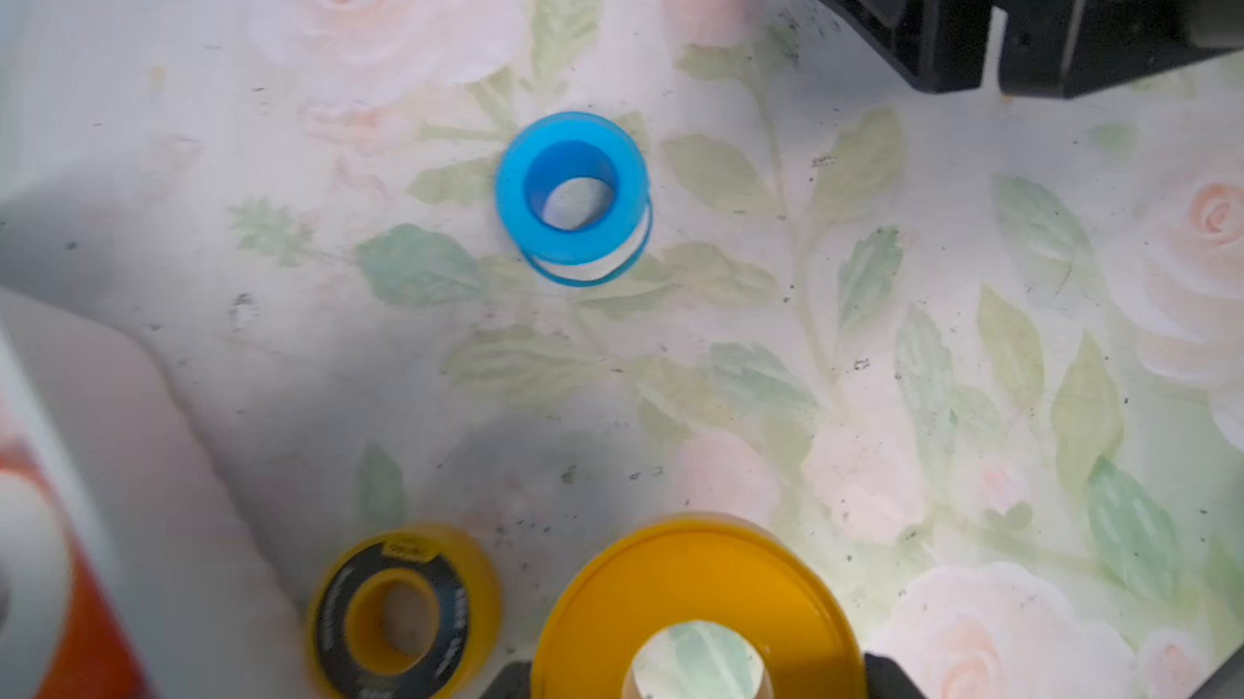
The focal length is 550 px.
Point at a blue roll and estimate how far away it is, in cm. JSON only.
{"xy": [570, 147], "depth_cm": 19.7}
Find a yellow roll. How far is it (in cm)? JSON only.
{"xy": [385, 683], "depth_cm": 16.6}
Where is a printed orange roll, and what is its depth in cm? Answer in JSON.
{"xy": [700, 568], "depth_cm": 9.0}
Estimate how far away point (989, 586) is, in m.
0.191
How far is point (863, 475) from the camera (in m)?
0.196
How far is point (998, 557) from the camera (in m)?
0.193
